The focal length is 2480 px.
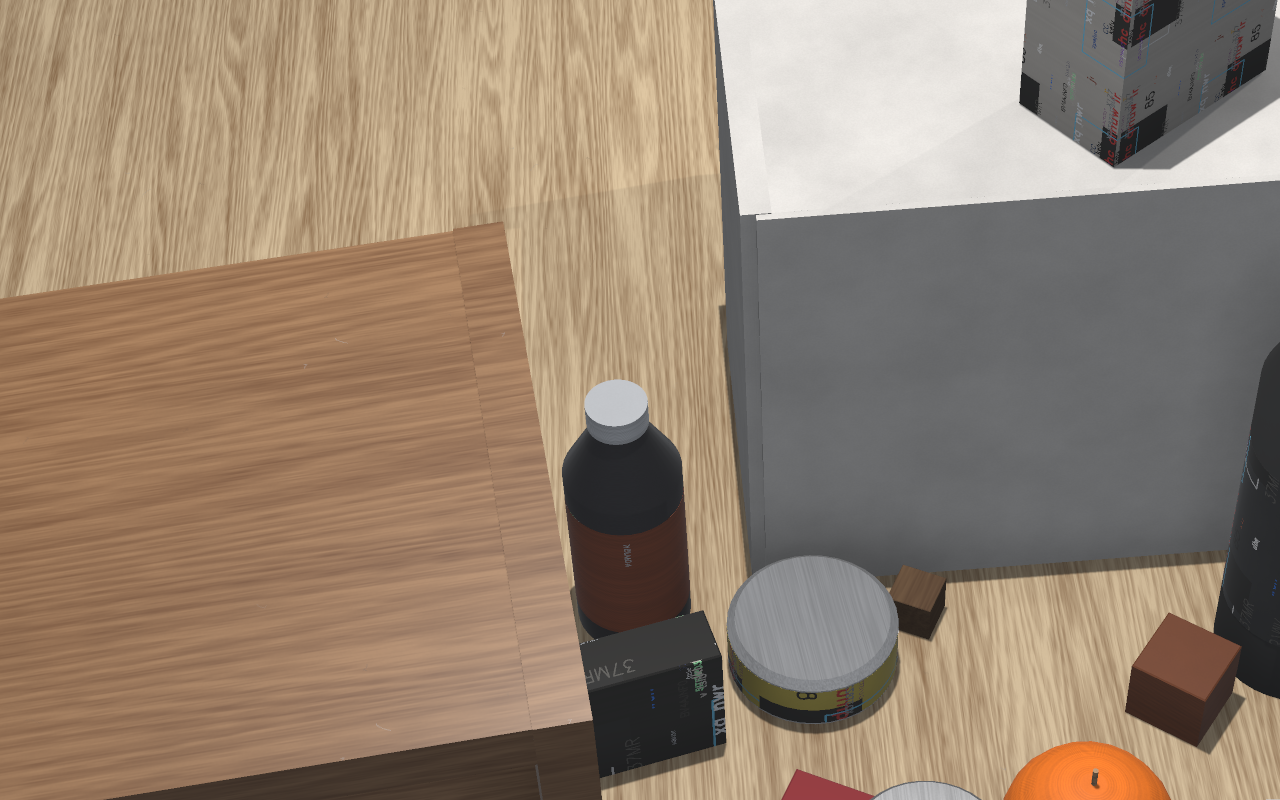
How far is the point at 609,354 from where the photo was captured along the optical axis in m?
1.406

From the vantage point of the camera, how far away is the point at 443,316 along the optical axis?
84.4 centimetres

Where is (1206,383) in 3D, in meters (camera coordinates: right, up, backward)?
(0.272, 0.008, -1.192)

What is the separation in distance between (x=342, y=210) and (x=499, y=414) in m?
0.711

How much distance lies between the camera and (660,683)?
1.170 m

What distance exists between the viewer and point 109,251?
58.53 inches

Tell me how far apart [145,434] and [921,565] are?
1.852 feet

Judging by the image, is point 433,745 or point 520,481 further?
point 520,481

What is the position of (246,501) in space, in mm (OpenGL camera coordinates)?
(-126, -32, -793)

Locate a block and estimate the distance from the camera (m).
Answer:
(1182, 679), 1.185 m

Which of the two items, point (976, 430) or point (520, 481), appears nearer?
point (520, 481)

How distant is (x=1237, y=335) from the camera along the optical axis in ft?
3.833

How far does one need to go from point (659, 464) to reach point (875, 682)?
154 mm

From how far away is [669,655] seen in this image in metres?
1.170

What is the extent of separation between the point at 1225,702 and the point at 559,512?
0.359 meters

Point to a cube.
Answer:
[918, 600]

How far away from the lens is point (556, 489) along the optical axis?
1.339m

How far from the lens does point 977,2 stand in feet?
3.913

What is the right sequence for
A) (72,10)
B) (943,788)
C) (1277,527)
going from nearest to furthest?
(943,788)
(1277,527)
(72,10)
